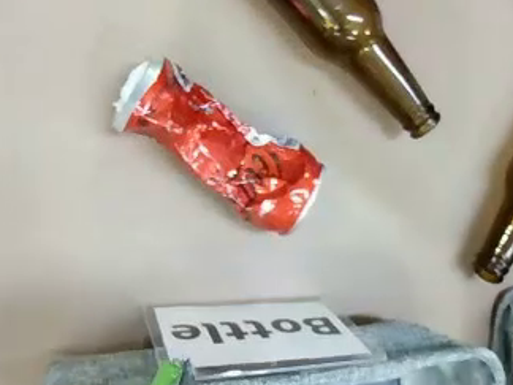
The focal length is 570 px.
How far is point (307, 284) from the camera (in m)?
0.377
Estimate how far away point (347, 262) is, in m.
0.387
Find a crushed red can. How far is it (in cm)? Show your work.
Pixel: (265, 175)
Edges: (125, 83), (310, 206)
Span in pixels = √((310 - 125)² + (206 - 83)²) = 222 px
Actual span ≈ 12.6 cm
Distance = focal length × actual span / span in pixels = 570 × 12.6 / 222 = 32.4 cm
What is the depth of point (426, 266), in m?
0.408
